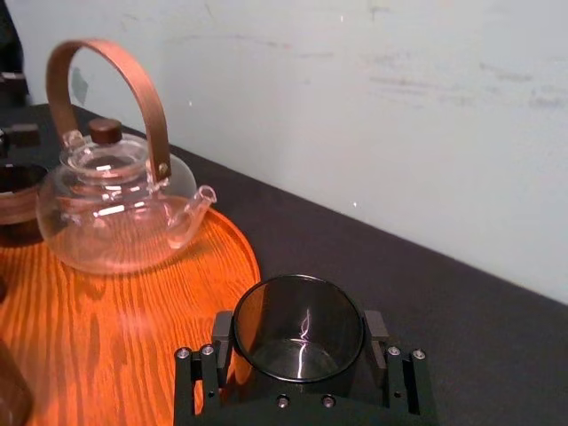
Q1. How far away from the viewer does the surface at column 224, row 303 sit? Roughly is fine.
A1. 29 cm

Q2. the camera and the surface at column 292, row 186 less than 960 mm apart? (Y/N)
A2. Y

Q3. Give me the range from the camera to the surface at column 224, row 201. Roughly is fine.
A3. 44 cm

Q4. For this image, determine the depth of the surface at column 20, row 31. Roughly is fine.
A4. 78 cm

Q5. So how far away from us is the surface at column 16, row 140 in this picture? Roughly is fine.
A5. 29 cm

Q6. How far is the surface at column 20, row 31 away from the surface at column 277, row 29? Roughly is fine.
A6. 73 cm

